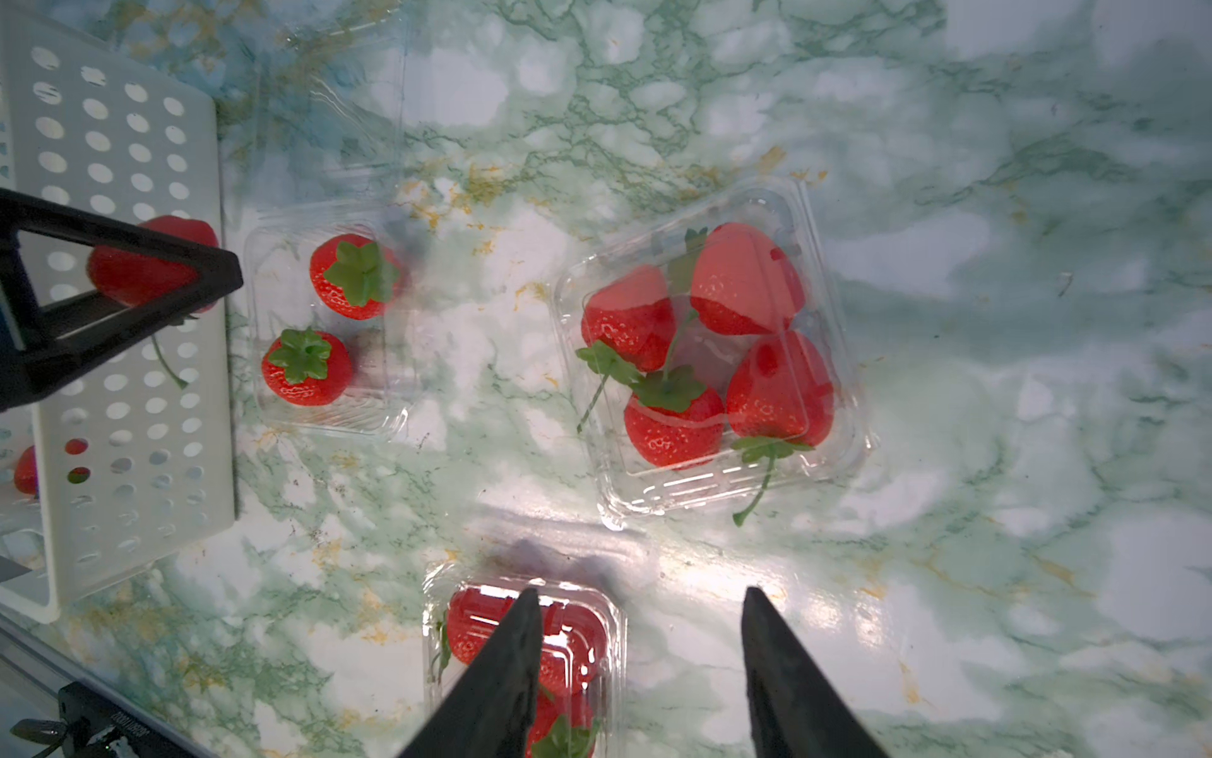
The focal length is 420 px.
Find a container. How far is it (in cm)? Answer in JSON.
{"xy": [734, 259], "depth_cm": 14.9}
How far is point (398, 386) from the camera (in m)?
0.242
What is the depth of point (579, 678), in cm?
18.1
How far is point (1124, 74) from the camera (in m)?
0.141
